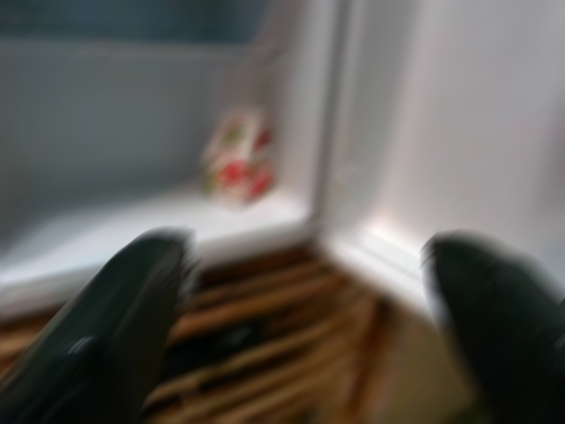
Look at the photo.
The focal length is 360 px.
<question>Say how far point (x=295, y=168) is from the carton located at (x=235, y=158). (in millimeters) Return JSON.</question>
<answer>{"answer_mm": 75}</answer>
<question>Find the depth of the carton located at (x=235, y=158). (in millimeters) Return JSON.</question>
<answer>{"answer_mm": 448}</answer>
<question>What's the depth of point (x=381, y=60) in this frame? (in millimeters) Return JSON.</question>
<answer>{"answer_mm": 305}</answer>
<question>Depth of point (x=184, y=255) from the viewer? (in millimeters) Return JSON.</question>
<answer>{"answer_mm": 97}</answer>
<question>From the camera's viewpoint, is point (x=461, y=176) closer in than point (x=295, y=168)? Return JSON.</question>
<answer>{"answer": true}</answer>
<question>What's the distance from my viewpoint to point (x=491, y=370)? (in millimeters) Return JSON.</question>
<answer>{"answer_mm": 72}</answer>
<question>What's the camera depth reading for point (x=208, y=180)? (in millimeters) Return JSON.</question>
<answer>{"answer_mm": 477}</answer>
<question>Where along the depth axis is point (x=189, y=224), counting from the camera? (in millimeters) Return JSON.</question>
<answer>{"answer_mm": 420}</answer>
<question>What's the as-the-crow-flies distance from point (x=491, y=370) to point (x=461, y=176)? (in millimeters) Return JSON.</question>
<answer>{"answer_mm": 259}</answer>
